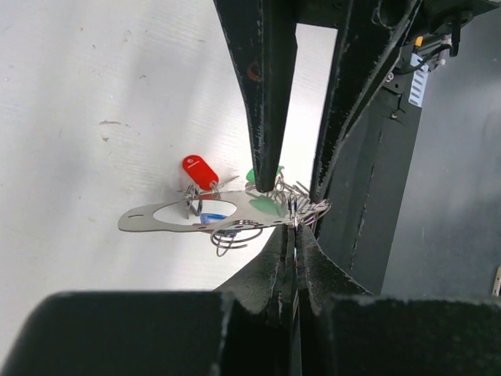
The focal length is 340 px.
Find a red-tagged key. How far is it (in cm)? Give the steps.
Pixel: (203, 176)
Edge pixels: (187, 157), (212, 186)
Size in pixels = √((212 - 187)² + (186 - 157)²) = 38 px
Physical size ≈ 4.1 cm
Distance from the camera = focal length × physical size / size in pixels = 340 × 4.1 / 38 = 36.7 cm
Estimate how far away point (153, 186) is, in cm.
34.7
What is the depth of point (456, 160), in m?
0.566
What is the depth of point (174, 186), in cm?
35.6
